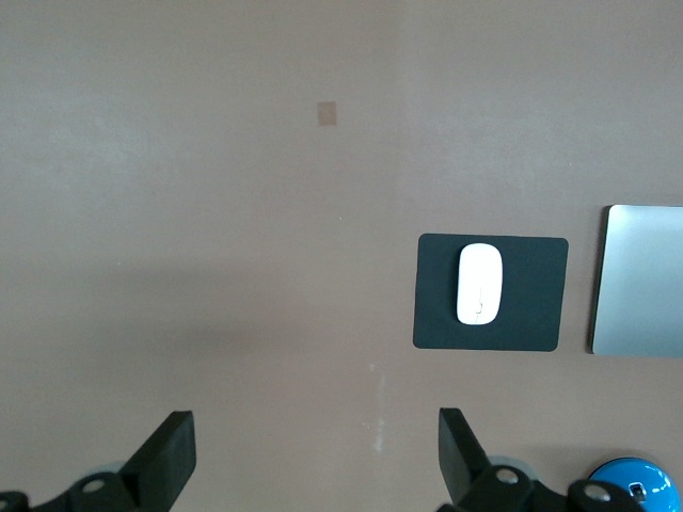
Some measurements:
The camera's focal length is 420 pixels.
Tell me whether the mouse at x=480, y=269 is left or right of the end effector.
right
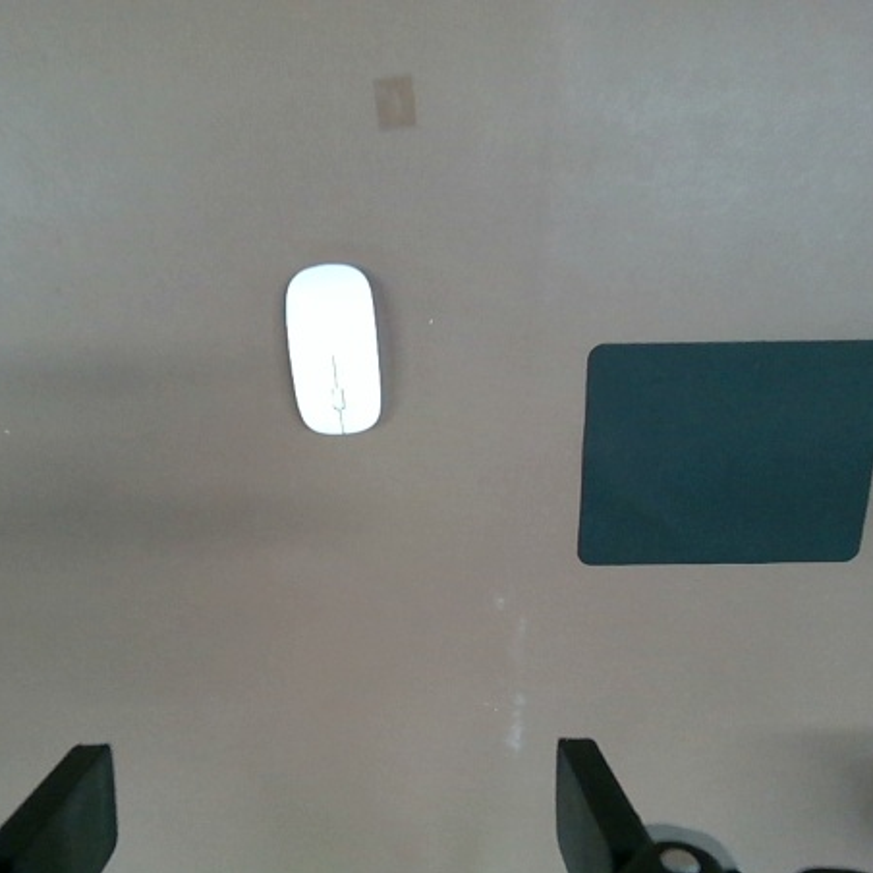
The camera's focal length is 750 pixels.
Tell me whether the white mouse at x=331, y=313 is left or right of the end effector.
left
